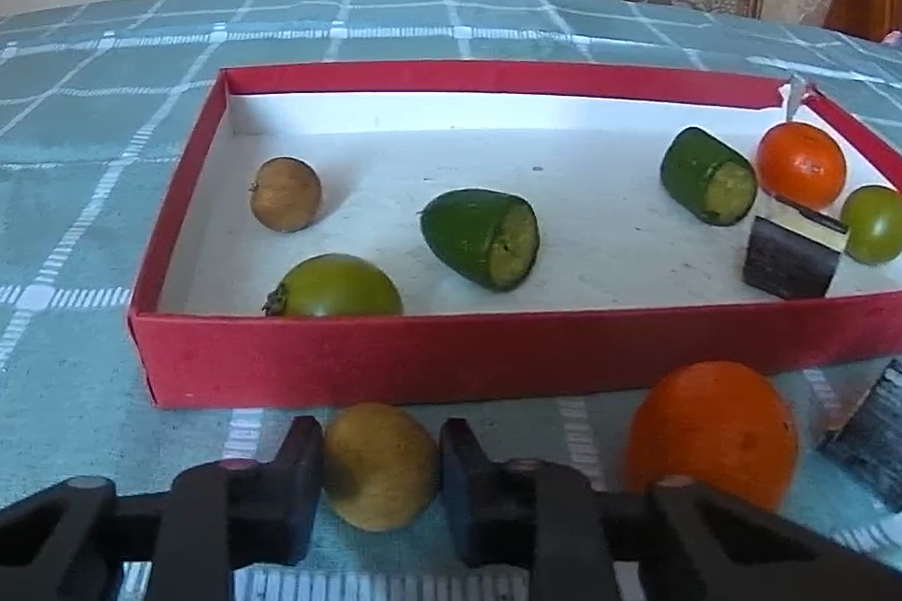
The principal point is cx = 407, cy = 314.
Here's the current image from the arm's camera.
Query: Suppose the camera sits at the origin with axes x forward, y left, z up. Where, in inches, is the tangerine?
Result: (10.2, -7.2, 1.8)
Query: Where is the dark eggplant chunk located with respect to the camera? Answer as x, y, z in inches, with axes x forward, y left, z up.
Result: (5.4, -5.1, -1.8)
